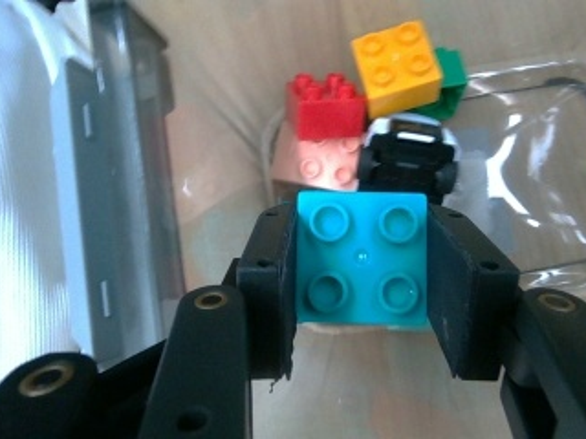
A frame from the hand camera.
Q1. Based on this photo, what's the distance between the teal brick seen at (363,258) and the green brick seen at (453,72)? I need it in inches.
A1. 5.0 inches

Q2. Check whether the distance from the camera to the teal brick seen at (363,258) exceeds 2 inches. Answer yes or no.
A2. yes

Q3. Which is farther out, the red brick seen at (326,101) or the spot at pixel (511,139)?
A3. the spot at pixel (511,139)

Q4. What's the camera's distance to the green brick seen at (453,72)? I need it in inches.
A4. 7.2 inches

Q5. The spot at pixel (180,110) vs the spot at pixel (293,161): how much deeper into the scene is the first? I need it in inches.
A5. 1.4 inches

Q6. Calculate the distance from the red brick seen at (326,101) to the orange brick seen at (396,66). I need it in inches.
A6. 1.3 inches

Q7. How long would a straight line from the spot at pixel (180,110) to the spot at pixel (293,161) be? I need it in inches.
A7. 3.2 inches

